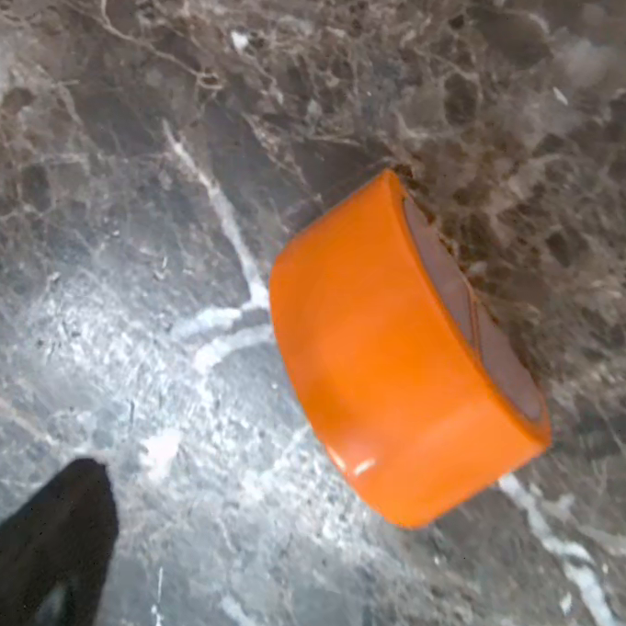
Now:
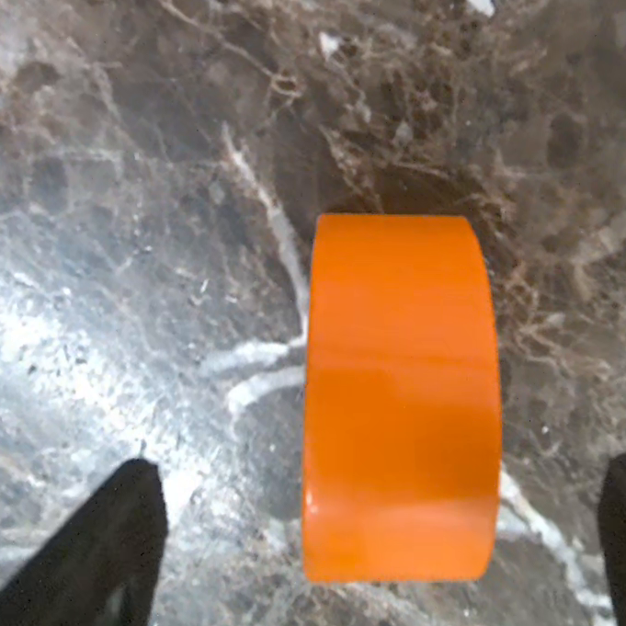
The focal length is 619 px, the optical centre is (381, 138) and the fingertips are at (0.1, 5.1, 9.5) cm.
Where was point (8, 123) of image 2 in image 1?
[1, 140]
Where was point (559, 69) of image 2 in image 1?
[444, 33]
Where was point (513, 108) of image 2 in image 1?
[408, 75]
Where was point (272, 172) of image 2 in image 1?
[208, 157]
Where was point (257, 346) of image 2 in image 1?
[215, 311]
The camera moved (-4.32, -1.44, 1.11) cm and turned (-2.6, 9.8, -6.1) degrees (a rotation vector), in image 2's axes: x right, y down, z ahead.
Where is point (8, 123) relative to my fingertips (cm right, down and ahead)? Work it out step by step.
In image 1: (1, 140)
Lens distortion: small
With the camera's turn undone = (1, 140) rotated by (2.6, -9.8, 6.1) degrees = (-161, 58)
Parallax in x = -161 - 8 = -169 px
Pixels from centre = -161 - 381 = -542 px
Depth = (focal length × move right - pixels from centre × move ahead) / parallax = (619 × (-4.32) - (-542) × 1.11) / (-169) = (-2674.08 - (-601.62)) / (-169) = -2072.46 / (-169) = 12.3 cm
Right of the camera = (x - centre x) × depth / focal length = (8 - 381) × 12.3 / 619 = -7.4 cm
Down from the camera = (y - centre y) × depth / focal length = (123 - 138) × 12.3 / 619 = -0.3 cm
Offset = (right, down, depth) - fingertips = (-7.4, -0.3, 12.3) - (0.1, 5.1, 9.5) = (-7.5, -5.4, 2.8) cm
Would closing now pinch that exact spot? no
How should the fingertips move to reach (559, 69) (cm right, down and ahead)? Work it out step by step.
In image 1: (444, 33)
Lens distortion: small
With the camera's turn undone = (444, 33) rotated by (2.6, -9.8, 6.1) degrees = (350, 6)
Parallax in x = 350 - 559 = -209 px
Pixels from centre = 350 - 381 = -31 px
Depth = (focal length × move right - pixels from centre × move ahead) / parallax = (619 × (-4.32) - (-31) × 1.11) / (-209) = (-2674.08 - (-34.41)) / (-209) = -2639.67 / (-209) = 12.6 cm
Right of the camera = (x - centre x) × depth / focal length = (559 - 381) × 12.6 / 619 = 3.6 cm
Down from the camera = (y - centre y) × depth / focal length = (69 - 138) × 12.6 / 619 = -1.4 cm
Offset = (right, down, depth) - fingertips = (3.6, -1.4, 12.6) - (0.1, 5.1, 9.5) = (3.5, -6.5, 3.1) cm
Would closing now pinch that exact spot? no
